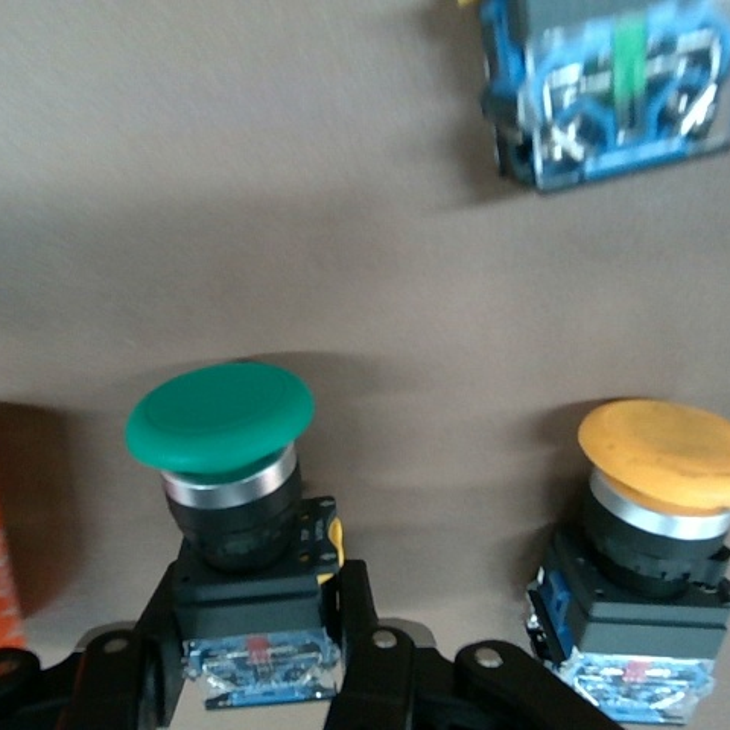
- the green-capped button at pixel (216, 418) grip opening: 0.039 m
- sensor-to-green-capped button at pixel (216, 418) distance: 0.123 m
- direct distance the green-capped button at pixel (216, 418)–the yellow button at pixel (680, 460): 0.097 m
